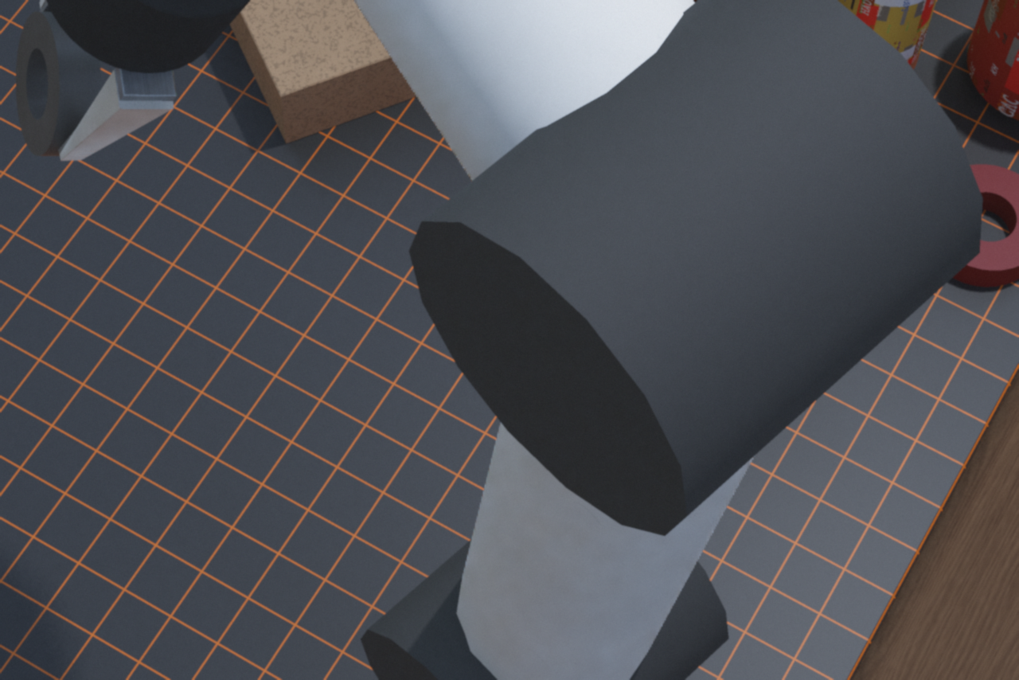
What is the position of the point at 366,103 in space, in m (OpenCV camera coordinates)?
(-0.082, -0.135, 1.346)

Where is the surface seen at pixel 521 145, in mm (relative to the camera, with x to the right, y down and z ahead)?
(3, -54, 651)

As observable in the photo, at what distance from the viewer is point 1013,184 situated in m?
1.322

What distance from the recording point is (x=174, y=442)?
125.9cm

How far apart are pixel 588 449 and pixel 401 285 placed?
65.7 cm

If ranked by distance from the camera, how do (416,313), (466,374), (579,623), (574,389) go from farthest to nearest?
1. (416,313)
2. (579,623)
3. (466,374)
4. (574,389)

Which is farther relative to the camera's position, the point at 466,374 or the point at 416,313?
the point at 416,313

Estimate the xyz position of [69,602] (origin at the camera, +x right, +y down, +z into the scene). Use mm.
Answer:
(-227, 135, 1217)

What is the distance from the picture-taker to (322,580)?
1.225 meters

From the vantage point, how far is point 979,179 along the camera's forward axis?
1323mm

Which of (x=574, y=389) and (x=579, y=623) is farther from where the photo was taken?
(x=579, y=623)

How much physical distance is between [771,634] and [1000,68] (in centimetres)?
35.5

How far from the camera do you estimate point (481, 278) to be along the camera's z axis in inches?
25.00

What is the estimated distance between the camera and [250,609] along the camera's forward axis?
121.7 centimetres

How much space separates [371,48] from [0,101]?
0.722 feet

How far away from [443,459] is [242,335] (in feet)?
0.436

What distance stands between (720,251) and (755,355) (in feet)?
0.096

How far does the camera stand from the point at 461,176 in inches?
52.71

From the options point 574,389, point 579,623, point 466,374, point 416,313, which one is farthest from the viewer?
point 416,313

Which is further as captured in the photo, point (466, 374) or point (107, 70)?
point (107, 70)

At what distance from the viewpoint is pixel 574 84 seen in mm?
654

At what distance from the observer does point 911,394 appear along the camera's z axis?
4.206 feet

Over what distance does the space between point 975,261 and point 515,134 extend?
686 millimetres
